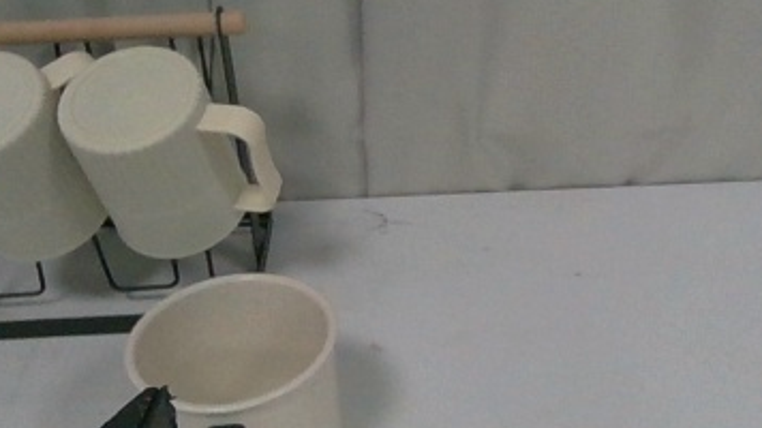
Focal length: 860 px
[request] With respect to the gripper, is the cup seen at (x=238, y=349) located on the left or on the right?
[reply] Easy: left.
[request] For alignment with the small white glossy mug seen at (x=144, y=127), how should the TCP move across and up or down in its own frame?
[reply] Move 145 millimetres left and 111 millimetres down.
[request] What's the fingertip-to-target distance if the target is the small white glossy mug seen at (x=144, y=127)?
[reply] Distance is 359 millimetres.
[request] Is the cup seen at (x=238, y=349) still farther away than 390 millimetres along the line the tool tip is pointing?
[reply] No
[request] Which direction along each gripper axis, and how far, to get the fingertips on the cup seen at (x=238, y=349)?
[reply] Move 101 millimetres left, 217 millimetres down and 265 millimetres forward.
